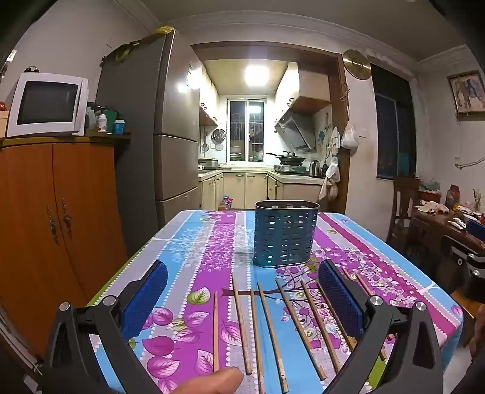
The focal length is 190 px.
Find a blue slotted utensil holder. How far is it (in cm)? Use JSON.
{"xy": [285, 225], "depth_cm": 38.9}
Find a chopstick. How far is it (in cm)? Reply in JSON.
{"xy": [305, 341], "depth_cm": 20.5}
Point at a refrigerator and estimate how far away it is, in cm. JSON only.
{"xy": [147, 88], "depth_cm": 78.9}
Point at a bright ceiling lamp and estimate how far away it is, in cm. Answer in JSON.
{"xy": [256, 75], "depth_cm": 241.2}
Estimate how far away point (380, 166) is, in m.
1.484
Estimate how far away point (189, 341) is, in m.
0.210
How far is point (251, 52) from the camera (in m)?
1.356
